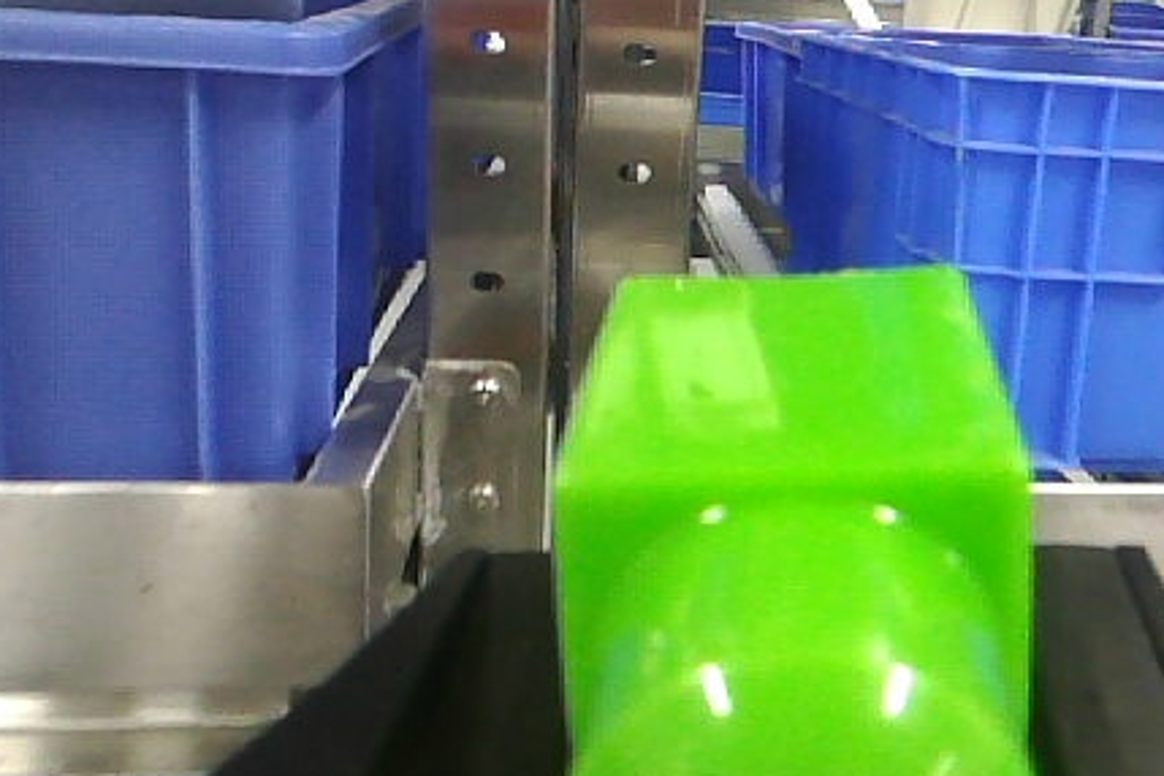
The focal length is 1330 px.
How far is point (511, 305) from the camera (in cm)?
53.8
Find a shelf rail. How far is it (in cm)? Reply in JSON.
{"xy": [161, 590], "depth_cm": 44.6}
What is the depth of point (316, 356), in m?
0.470
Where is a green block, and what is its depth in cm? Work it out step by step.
Location: (788, 481)
Edges: (560, 619), (1032, 615)
Size in the image = √((1032 − 560)² + (619 − 615)²) = 472 px
Actual size ≈ 3.0 cm
Distance = focal length × actual size ÷ size in the image = 1330 × 3.0 ÷ 472 = 8.5 cm
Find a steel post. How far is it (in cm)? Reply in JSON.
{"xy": [638, 99], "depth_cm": 54.4}
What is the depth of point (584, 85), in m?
0.540
